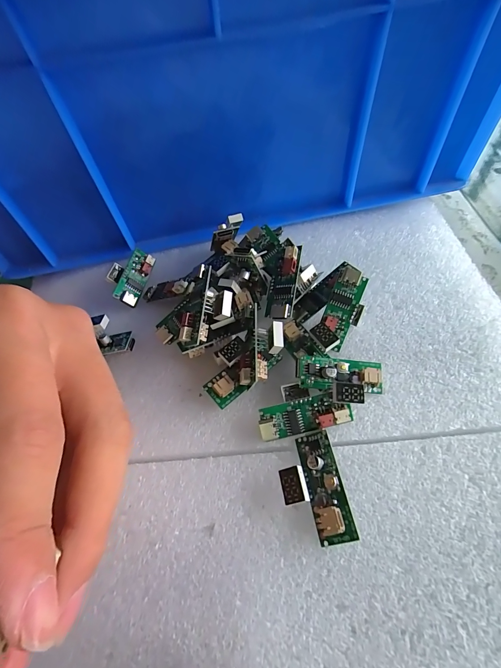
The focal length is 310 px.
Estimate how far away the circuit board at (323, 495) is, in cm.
11.7
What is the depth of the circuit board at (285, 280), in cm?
15.3
